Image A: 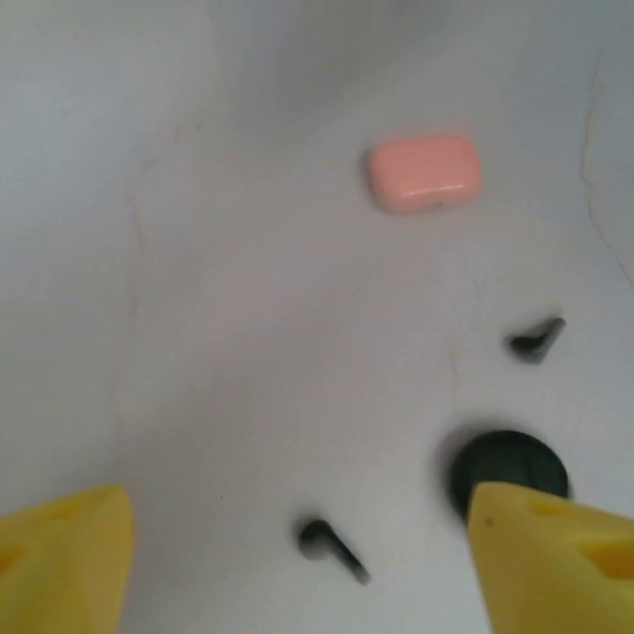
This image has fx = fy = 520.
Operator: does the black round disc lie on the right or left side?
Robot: right
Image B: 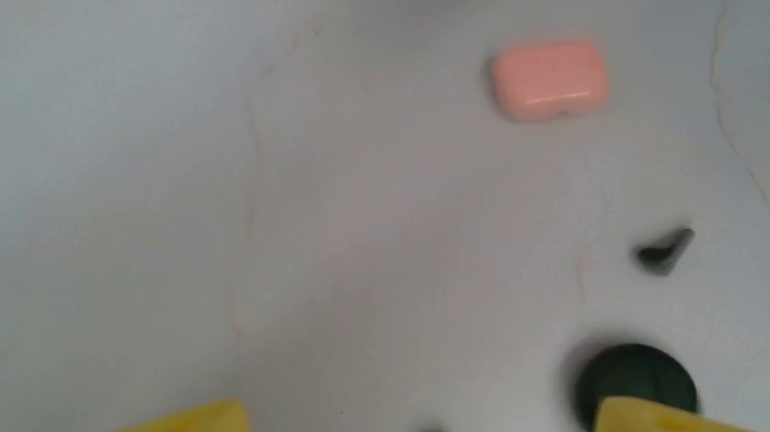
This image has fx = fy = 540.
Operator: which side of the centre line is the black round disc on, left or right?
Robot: right
